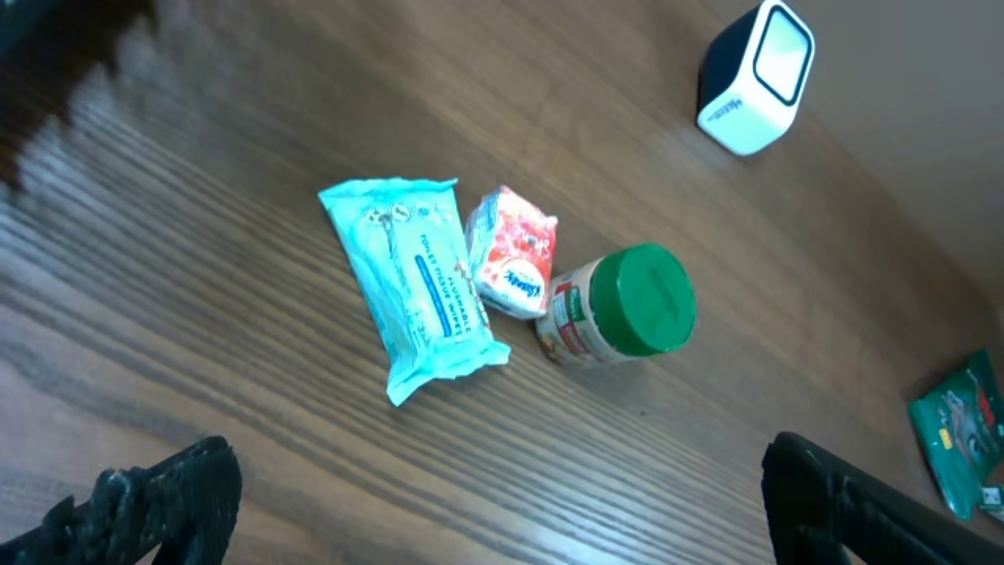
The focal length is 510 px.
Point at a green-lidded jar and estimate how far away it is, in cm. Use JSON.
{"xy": [618, 319], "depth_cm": 28.6}
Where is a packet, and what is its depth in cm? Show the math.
Position in the image: (510, 229)
Endpoints: (500, 309), (516, 194)
Size in the image = sqrt((516 - 500)^2 + (309 - 194)^2) = 116 px
Actual size: about 7.5 cm
Depth = focal length * actual size / size in the image = 510 * 7.5 / 116 = 33.0 cm
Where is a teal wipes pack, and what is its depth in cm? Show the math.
Position in the image: (396, 217)
Endpoints: (384, 178), (452, 377)
Size in the image = sqrt((452 - 384)^2 + (377 - 178)^2) = 210 px
Actual size: about 12.0 cm
Depth = focal length * actual size / size in the image = 510 * 12.0 / 210 = 29.1 cm
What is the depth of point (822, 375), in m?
0.533
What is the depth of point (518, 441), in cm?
32.2
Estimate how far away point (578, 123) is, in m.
0.429
